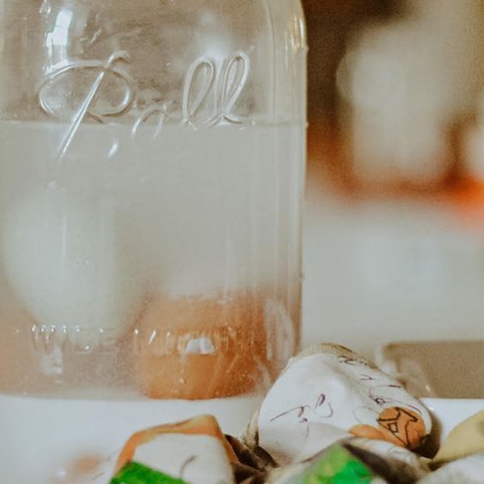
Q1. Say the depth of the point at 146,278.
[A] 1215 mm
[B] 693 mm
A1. B

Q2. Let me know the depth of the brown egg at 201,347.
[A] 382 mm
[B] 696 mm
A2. B

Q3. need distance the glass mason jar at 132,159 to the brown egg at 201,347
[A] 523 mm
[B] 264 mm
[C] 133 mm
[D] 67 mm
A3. D

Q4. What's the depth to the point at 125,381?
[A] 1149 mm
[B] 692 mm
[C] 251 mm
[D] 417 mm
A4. B

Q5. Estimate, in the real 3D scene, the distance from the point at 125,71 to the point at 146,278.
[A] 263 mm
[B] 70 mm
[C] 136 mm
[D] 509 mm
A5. B

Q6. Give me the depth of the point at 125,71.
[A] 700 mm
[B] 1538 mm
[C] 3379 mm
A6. A

